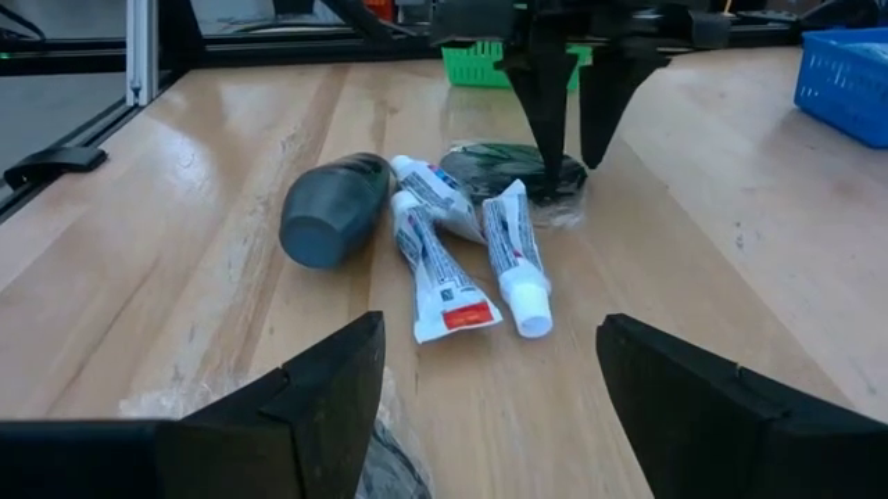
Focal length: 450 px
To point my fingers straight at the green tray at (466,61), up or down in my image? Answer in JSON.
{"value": "up"}
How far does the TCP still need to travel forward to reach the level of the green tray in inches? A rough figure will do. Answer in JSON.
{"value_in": 14}
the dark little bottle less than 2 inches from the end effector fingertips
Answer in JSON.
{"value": false}
